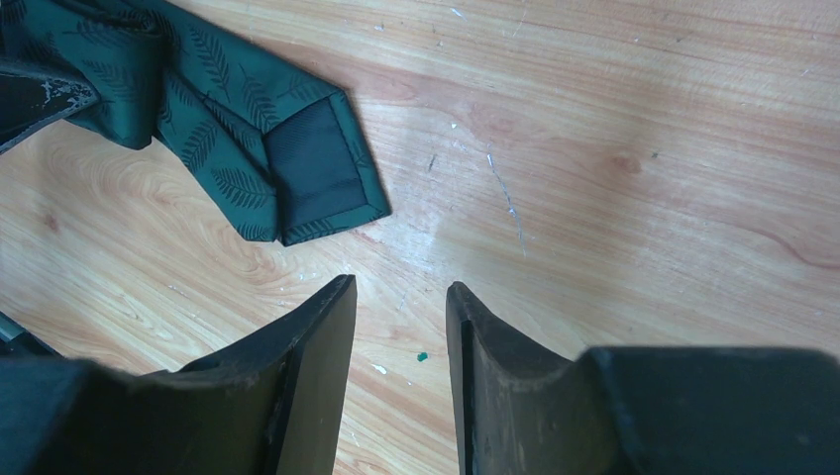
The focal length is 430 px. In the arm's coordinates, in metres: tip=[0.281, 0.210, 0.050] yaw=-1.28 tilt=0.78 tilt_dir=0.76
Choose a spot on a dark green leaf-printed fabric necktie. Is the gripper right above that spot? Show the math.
Dark green leaf-printed fabric necktie: pixel (255, 123)
Spot straight below the gripper: (437, 261)
Gap right in the picture ≈ -0.091 m
Gap up in the picture ≈ 0.060 m
Picture right, in the arm's axes = (cos(yaw), sin(yaw)) = (cos(-1.28), sin(-1.28)) = (0.287, -0.958)
Picture up, in the arm's axes = (-sin(yaw), cos(yaw)) = (0.958, 0.287)
Move = gap right · picture right + gap up · picture up = -0.091 · (0.287, -0.958) + 0.060 · (0.958, 0.287) = (0.031, 0.104) m
Goal = tip + move = (0.281, 0.210) + (0.031, 0.104) = (0.312, 0.314) m
Length of the move = √(0.031² + 0.104²) = 0.109 m
Lined up (within 0.02 m)? 0.109 ≥ 0.02, so no
